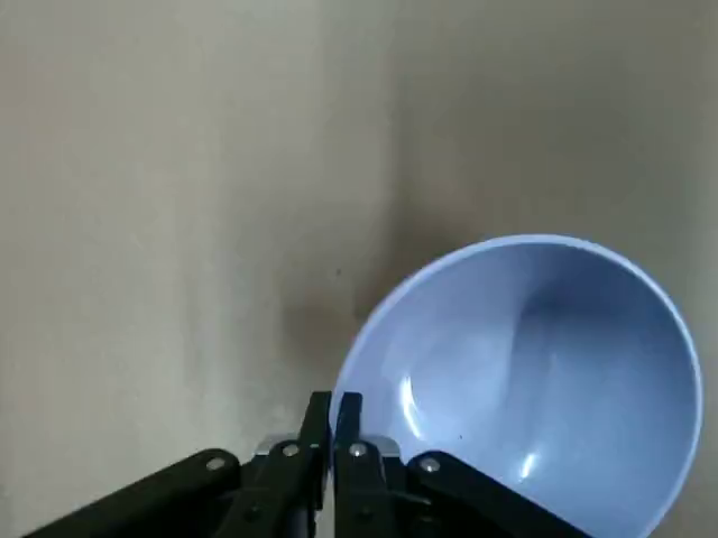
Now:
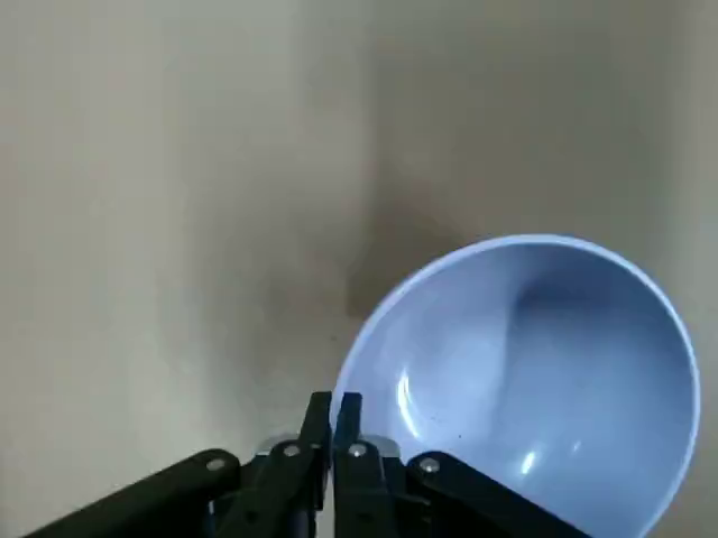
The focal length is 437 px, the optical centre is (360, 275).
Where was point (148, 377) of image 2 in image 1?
[153, 297]
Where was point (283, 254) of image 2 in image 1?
[298, 176]
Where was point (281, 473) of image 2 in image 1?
on the gripper
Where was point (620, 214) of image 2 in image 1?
[644, 152]
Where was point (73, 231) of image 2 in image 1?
[90, 142]
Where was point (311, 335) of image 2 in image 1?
[321, 262]
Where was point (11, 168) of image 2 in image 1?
[33, 75]
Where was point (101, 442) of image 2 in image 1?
[101, 363]
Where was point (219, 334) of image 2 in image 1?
[228, 256]
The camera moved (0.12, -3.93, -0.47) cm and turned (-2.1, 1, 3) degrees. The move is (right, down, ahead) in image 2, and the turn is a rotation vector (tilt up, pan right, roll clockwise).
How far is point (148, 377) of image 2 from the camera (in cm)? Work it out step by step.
In image 1: (153, 297)
Lens distortion: small
With the camera's turn undone = (153, 297) rotated by (2.1, -1, -3) degrees = (145, 292)
Shift in y = 292 - 377 = -85 px
Pixels from centre = 292 - 275 = 17 px
Depth = (focal length * move down - pixels from centre * move ahead) / shift = (437 * (-3.93) - 17 * (-0.47)) / (-85) = (-1717.41 - (-7.99)) / (-85) = -1709.42 / (-85) = 20.1 cm
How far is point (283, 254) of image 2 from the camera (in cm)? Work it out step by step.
In image 1: (298, 176)
Lens distortion: small
With the camera's turn undone = (298, 176) rotated by (2.1, -1, -3) degrees = (284, 162)
Shift in y = 162 - 254 = -92 px
Pixels from centre = 162 - 275 = -113 px
Depth = (focal length * move down - pixels from centre * move ahead) / shift = (437 * (-3.93) - (-113) * (-0.47)) / (-92) = (-1717.41 - 53.11) / (-92) = -1770.52 / (-92) = 19.2 cm
